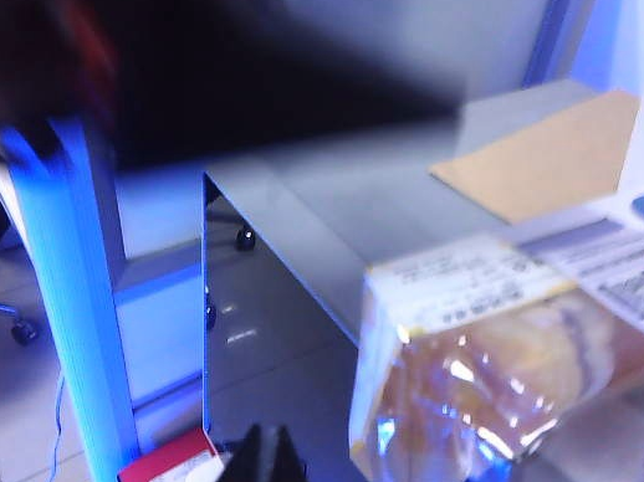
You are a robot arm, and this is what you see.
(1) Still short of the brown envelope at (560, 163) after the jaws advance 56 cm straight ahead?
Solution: No
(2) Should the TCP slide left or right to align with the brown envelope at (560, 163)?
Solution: Right, no doubt.
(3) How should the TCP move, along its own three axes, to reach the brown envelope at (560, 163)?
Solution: Move the gripper 14.5 cm right, 7.0 cm down and 23.9 cm forward.
